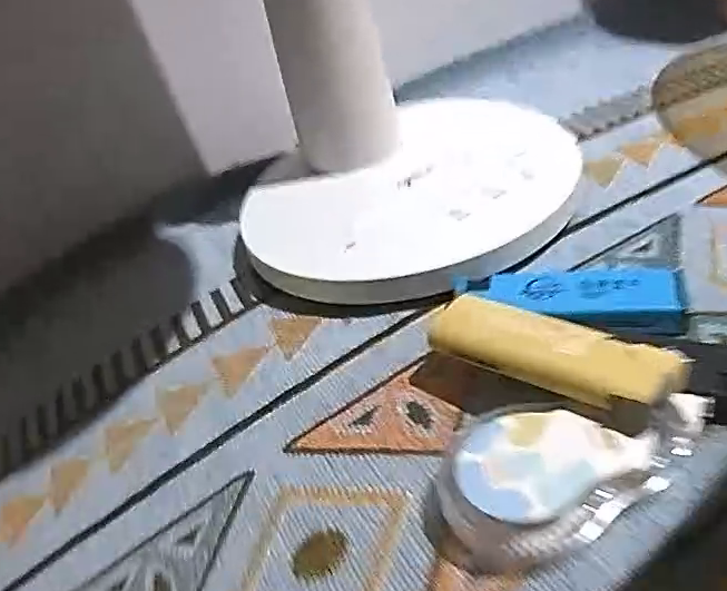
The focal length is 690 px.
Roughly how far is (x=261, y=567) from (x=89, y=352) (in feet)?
0.513

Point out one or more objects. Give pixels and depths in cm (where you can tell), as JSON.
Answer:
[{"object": "black stick", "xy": [719, 384], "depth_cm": 18.0}, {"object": "blue flat box", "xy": [586, 295], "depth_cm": 22.4}, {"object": "round clear case", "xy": [530, 484]}, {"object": "yellow stick", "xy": [558, 353], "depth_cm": 18.9}]

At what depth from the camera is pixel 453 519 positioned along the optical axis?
17.5cm

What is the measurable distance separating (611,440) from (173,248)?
0.249m

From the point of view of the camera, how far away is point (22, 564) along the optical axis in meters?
0.215

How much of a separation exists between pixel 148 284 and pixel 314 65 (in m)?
0.129

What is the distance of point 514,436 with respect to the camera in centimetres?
18.2

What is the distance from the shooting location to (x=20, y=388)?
0.294 meters

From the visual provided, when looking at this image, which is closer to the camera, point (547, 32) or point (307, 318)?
point (307, 318)

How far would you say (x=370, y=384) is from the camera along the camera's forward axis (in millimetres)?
235

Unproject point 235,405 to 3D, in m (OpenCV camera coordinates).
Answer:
(-0.047, 0.039, 0.245)

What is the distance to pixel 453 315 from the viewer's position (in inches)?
8.53

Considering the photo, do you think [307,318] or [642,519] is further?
[307,318]

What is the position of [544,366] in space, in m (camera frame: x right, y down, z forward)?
(0.051, 0.020, 0.188)

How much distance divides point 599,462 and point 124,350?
0.692 ft

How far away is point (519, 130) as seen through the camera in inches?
12.55

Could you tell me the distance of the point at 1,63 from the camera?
29.0cm

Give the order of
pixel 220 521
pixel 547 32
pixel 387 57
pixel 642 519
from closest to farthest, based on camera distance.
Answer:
1. pixel 642 519
2. pixel 220 521
3. pixel 387 57
4. pixel 547 32
